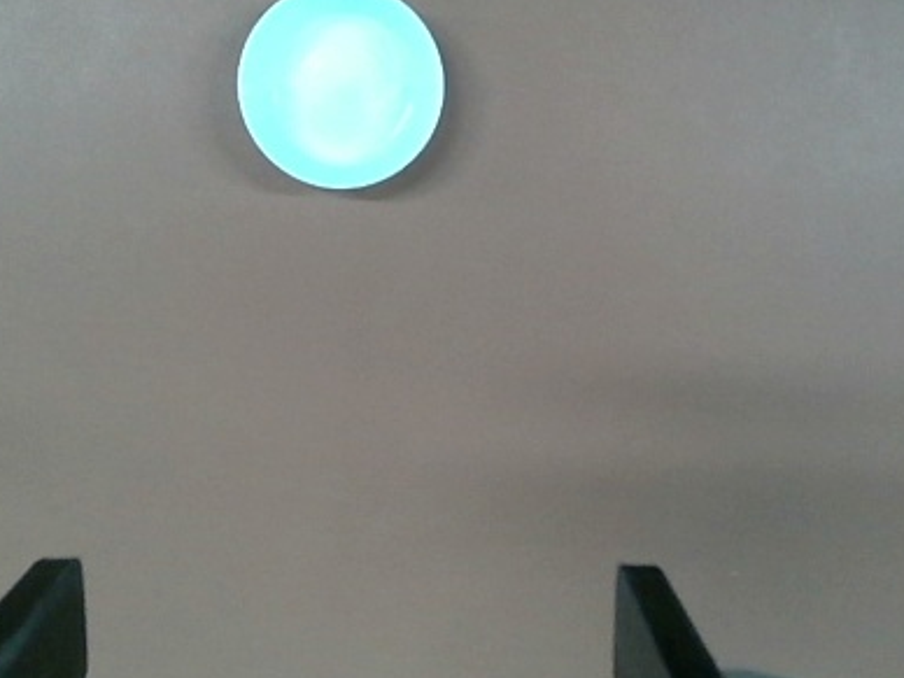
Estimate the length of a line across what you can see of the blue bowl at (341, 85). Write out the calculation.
Actual span ~ 12.7 cm
Opposite edges: (236, 86), (446, 86)
Span in pixels = 446 - 236 = 210 px
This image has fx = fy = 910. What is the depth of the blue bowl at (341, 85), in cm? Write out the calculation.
Distance = focal length * actual span / span in pixels = 910 * 12.7 / 210 = 55.0 cm
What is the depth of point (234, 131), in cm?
57.3
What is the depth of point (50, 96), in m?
0.566
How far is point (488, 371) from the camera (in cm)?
59.5
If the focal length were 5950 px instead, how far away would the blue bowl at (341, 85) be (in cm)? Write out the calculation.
Distance = focal length * actual span / span in pixels = 5950 * 12.7 / 210 = 359.8 cm
